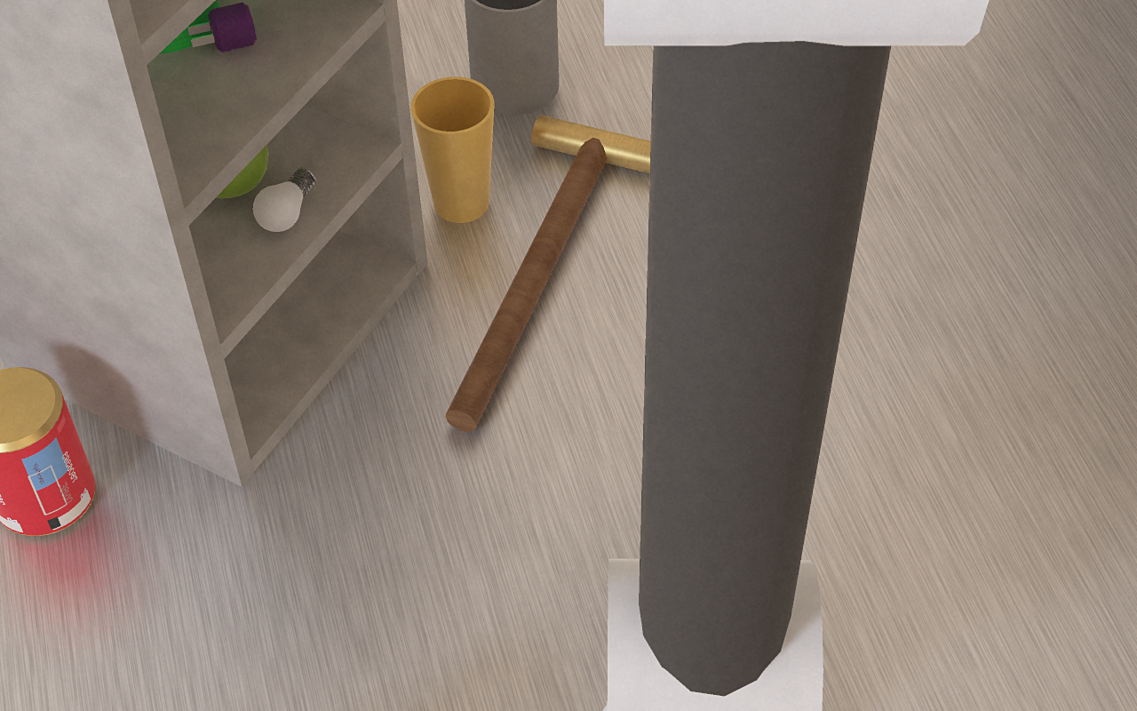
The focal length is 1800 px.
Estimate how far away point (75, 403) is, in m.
1.37
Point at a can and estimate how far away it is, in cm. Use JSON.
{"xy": [39, 456], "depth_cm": 123.0}
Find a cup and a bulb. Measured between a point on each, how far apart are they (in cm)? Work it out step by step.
Cup: at (458, 151), depth ≈ 141.1 cm
Bulb: at (282, 202), depth ≈ 125.7 cm
Difference across the image ≈ 12.5 cm
Depth difference = 141.1 - 125.7 = 15.4 cm
Distance = sqrt(difference across the image^2 + depth difference^2) = sqrt(12.5^2 + 15.4^2) = 19.8 cm
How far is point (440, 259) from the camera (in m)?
1.46
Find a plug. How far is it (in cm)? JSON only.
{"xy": [226, 28], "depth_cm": 118.4}
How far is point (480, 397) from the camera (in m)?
1.34
